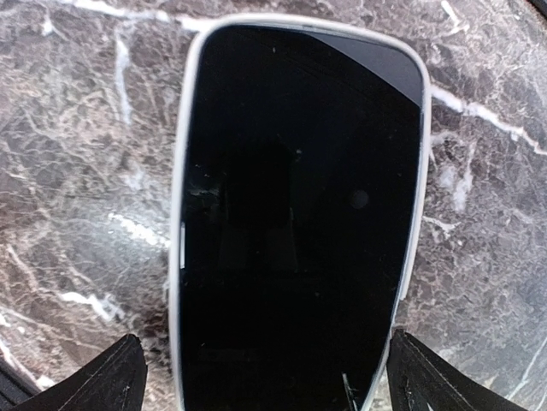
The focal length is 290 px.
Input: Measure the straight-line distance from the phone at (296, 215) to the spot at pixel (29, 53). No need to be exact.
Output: 13 cm.
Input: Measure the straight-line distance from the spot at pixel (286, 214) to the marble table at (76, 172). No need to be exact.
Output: 8 cm.
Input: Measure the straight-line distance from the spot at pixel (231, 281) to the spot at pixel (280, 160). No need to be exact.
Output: 4 cm.
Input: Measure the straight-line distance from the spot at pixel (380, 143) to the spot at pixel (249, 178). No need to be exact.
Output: 4 cm.
